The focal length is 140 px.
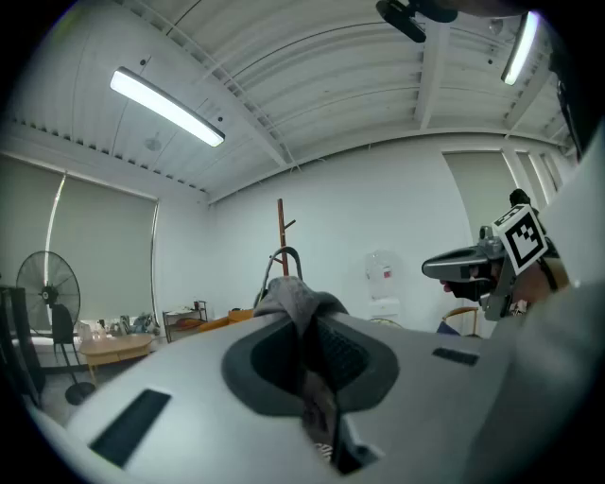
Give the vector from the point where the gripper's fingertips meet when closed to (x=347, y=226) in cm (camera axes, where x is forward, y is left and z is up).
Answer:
(156.6, -51.7, 25.2)

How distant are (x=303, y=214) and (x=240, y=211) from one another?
4.022ft

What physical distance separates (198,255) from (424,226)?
350.4 centimetres

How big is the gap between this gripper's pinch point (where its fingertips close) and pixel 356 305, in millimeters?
1656

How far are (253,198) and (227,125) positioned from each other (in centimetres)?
120.9

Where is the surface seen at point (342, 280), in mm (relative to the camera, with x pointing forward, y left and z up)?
(1605, -452, -439)

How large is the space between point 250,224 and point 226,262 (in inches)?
32.69

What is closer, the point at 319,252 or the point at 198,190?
the point at 319,252

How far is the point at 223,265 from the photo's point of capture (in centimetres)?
235.2

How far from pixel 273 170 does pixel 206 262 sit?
2092 mm

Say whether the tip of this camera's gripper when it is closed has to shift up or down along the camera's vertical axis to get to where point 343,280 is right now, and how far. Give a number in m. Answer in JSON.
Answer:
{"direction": "down", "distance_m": 0.386}

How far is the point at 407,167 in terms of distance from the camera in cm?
146.5

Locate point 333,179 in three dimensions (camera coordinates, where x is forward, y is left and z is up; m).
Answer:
(1.824, -0.398, 0.869)

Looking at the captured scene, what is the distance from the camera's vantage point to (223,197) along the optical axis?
2.43m

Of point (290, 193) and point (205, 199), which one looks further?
point (205, 199)

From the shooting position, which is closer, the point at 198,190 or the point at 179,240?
the point at 179,240

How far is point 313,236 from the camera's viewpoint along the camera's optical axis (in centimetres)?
181.7

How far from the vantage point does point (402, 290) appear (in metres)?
1.34

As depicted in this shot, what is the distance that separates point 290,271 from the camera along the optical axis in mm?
1868

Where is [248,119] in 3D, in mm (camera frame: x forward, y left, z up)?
(1128, 568, 1258)

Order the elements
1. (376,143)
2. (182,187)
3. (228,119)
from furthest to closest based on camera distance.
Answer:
(182,187) → (376,143) → (228,119)

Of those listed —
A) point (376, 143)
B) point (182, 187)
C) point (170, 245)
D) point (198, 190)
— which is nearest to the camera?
point (376, 143)

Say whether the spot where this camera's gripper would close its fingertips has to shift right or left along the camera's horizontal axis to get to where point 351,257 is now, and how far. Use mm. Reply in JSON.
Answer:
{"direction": "right", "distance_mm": 542}

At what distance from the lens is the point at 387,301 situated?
121.0 centimetres

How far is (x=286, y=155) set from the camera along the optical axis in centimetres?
185.5

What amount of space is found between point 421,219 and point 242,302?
2741mm

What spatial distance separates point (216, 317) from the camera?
89.80 inches
